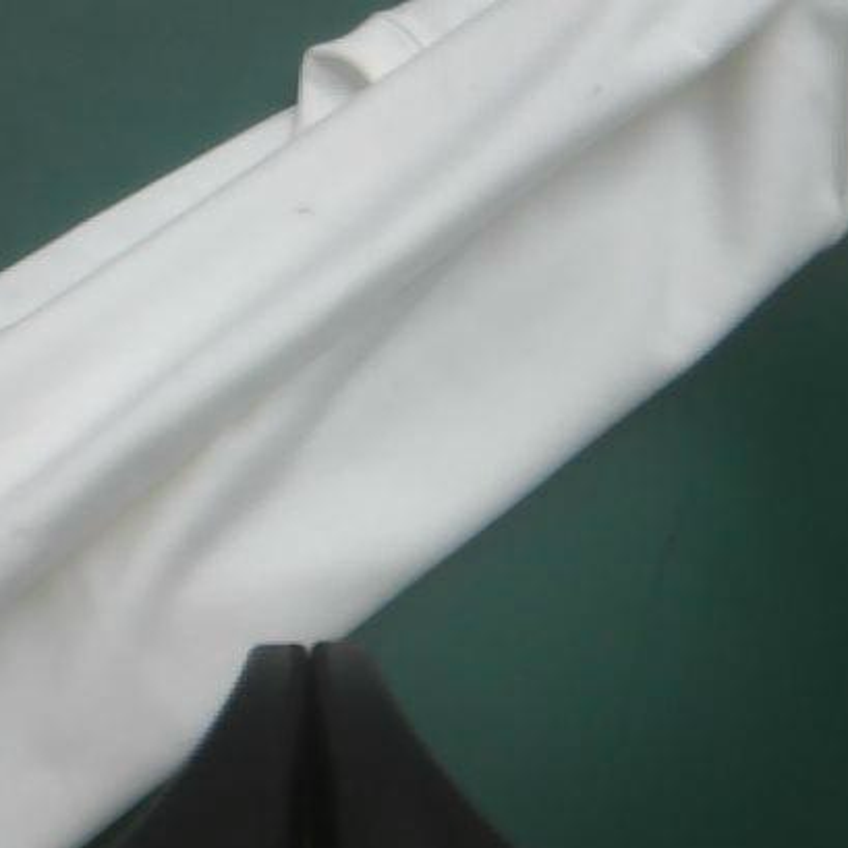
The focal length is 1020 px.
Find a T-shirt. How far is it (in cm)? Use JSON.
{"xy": [171, 477], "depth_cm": 26.7}
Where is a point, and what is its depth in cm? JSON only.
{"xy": [309, 668], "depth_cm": 10.8}
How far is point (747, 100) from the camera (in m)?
0.304
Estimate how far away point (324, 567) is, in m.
0.272
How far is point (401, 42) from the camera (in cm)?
30.4
